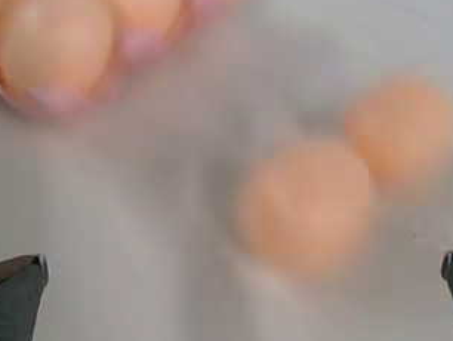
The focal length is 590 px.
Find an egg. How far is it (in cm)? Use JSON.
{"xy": [304, 211], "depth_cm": 18.4}
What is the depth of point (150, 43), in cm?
23.2
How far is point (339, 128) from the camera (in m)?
0.237
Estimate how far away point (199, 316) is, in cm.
17.6
